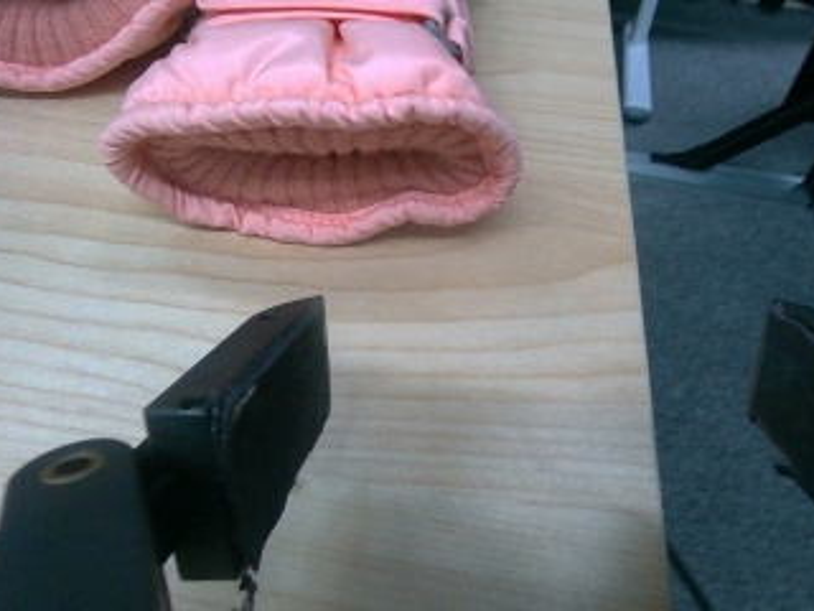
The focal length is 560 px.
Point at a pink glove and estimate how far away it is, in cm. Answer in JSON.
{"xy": [309, 131], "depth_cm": 13.0}
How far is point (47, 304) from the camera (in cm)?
13.7
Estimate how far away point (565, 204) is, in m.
0.18
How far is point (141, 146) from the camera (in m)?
0.13
